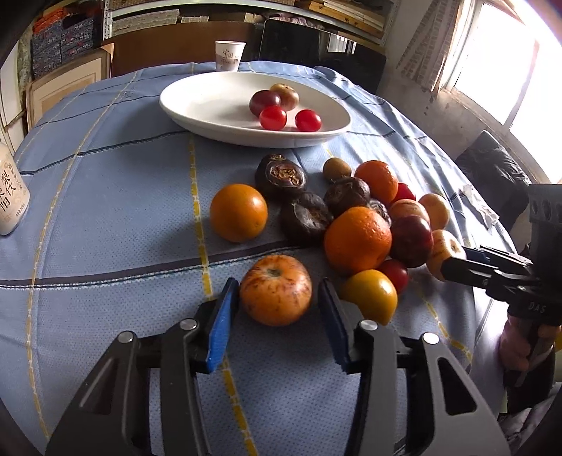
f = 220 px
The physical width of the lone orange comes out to 0.037 meters.
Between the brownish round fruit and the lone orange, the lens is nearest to the lone orange.
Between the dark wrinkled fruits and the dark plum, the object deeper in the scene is the dark plum.
